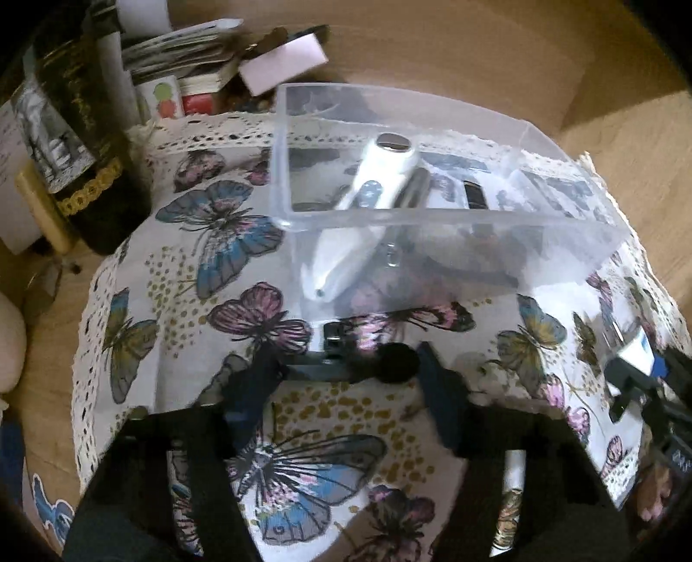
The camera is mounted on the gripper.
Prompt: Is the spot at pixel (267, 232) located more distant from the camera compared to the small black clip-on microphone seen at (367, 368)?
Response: yes

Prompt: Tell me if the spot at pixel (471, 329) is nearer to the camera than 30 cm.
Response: yes

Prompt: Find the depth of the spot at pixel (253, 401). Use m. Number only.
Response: 0.077

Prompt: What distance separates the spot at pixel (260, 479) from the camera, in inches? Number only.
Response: 3.4

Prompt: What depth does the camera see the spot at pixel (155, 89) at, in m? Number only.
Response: 0.118

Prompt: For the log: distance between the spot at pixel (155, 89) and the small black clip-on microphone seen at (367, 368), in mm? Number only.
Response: 235

